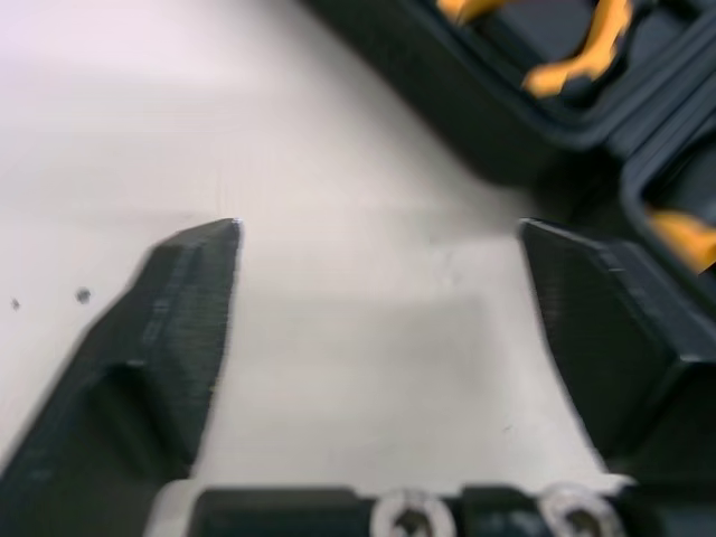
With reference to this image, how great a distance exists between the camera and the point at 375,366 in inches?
3.88

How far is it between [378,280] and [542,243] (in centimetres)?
3.9

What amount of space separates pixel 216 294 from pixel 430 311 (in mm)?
52

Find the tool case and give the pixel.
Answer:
(492, 124)

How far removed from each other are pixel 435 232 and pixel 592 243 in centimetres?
5.1

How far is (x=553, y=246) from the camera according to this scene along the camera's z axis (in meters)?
0.09

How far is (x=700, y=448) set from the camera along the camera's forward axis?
2.21 inches

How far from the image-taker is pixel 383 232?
0.12 meters

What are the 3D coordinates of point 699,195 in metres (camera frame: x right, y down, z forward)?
(0.086, -0.018, 0.108)

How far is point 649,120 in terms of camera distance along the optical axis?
11.2 centimetres

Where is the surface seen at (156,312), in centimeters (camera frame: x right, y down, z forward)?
(-2.7, 0.6, 6.1)

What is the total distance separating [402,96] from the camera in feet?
0.45

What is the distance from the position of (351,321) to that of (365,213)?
32mm

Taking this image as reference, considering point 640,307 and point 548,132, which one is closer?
point 640,307

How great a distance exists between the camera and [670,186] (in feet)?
0.37

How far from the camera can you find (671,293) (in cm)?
6.3

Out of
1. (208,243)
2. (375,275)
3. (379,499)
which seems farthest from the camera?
(375,275)

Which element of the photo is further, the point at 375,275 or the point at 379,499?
the point at 375,275
